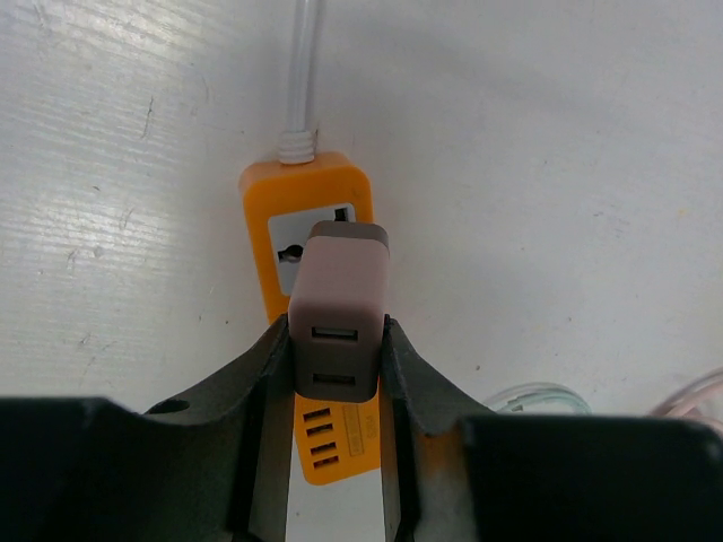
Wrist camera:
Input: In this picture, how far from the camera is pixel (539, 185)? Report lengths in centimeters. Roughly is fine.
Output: I'd say 23 centimeters.
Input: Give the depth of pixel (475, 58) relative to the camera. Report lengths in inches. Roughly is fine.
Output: Roughly 8 inches from the viewpoint.
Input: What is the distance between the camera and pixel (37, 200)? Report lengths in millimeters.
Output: It's about 168 millimeters away.
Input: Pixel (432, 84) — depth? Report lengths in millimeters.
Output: Estimated at 191 millimeters.
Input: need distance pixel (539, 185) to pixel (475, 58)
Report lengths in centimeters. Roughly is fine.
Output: Straight line: 7 centimeters.
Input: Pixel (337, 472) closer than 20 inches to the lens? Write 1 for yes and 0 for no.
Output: 1
